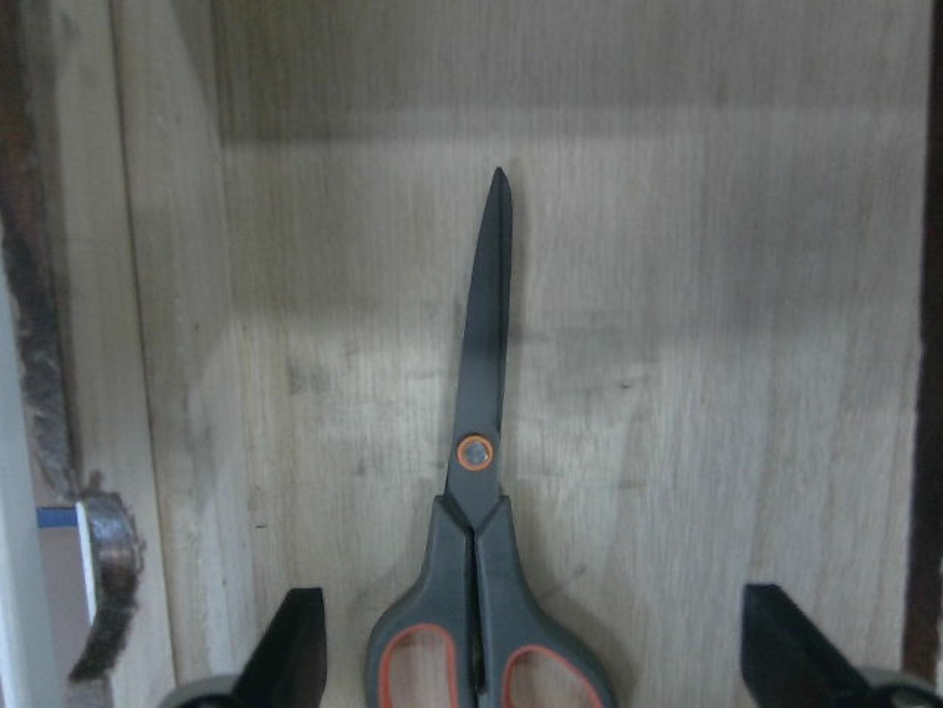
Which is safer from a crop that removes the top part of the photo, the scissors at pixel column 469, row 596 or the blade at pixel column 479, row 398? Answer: the scissors
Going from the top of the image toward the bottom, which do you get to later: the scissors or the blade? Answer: the scissors
